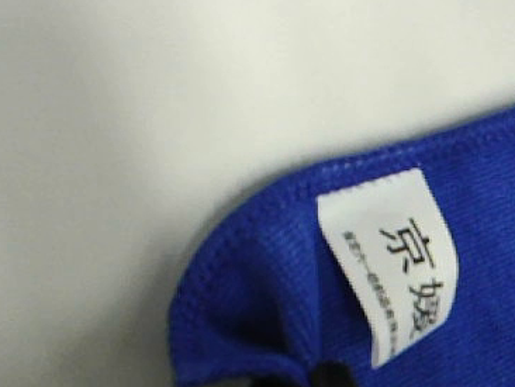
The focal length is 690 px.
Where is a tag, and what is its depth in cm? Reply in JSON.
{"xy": [382, 225], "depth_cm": 13.4}
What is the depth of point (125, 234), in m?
0.119
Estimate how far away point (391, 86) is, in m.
0.144
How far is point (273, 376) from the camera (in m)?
0.110
